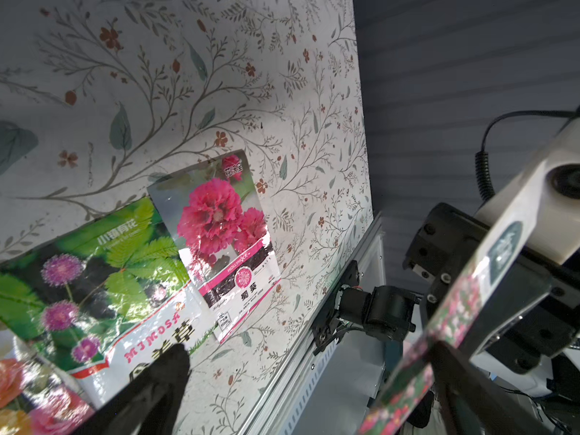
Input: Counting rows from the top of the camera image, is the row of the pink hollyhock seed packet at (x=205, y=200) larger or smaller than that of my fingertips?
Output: The row number is smaller for the pink hollyhock seed packet at (x=205, y=200).
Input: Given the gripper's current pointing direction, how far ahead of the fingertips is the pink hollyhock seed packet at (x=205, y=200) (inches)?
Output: Estimated 6.4 in.
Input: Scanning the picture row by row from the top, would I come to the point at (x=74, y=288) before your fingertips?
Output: Yep.
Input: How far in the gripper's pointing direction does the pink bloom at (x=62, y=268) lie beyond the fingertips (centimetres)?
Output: Looks like 6.8 cm.
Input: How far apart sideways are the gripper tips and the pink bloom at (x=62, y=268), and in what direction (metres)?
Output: 0.162 m to the left, more or less.
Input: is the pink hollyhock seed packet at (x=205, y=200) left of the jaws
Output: yep
